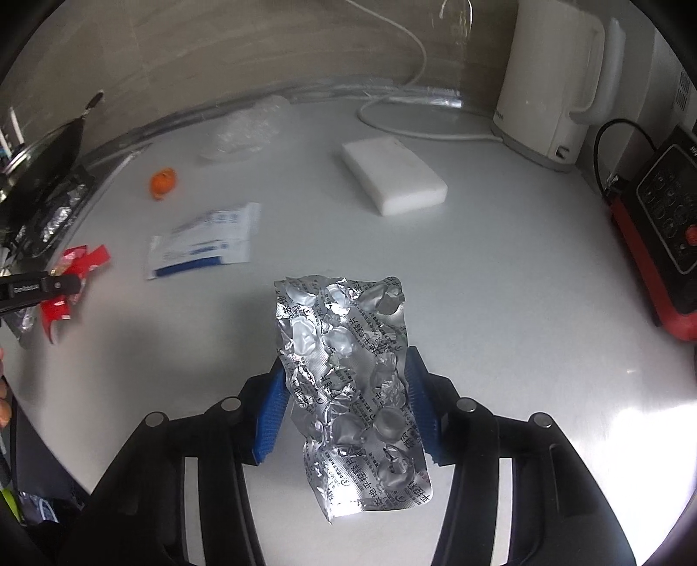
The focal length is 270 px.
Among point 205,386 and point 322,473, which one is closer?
point 322,473

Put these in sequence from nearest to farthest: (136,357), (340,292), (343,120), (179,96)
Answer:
(340,292) < (136,357) < (343,120) < (179,96)

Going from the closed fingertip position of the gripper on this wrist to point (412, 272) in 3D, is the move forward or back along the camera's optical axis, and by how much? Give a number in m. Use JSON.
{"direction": "forward", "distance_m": 0.050}

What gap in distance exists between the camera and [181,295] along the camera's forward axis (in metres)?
0.177

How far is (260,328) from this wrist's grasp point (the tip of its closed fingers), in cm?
6.5

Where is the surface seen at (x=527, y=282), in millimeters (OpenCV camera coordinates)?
(136, -3, 170)

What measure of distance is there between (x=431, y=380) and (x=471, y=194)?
0.202 meters

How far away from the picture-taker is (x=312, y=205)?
0.221 metres

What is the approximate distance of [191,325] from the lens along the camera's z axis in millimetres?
163

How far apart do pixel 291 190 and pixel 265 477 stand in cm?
22.7

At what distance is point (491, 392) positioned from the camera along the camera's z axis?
0.431 feet

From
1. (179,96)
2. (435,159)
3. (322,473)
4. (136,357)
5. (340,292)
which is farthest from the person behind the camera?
(179,96)

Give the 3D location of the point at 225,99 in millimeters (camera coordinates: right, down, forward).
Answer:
(-233, -357, 380)

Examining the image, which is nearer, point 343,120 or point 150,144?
point 343,120

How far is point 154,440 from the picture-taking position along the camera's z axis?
51 millimetres

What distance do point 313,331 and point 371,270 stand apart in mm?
78

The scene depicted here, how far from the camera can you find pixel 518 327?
152 millimetres

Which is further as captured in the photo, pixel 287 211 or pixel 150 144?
pixel 150 144

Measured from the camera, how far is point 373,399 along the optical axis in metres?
0.102

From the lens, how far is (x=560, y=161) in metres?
0.244

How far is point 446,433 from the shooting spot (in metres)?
0.067

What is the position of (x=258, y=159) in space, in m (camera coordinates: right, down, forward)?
(-0.104, -0.149, 0.276)

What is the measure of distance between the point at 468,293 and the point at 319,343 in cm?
11.0

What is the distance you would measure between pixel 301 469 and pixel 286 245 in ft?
0.501

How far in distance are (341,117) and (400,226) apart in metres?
0.239

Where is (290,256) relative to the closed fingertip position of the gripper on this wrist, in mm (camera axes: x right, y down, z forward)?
(-42, -58, 62)

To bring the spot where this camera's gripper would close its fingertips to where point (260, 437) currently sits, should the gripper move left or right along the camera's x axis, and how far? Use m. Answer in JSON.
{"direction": "left", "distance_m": 0.027}
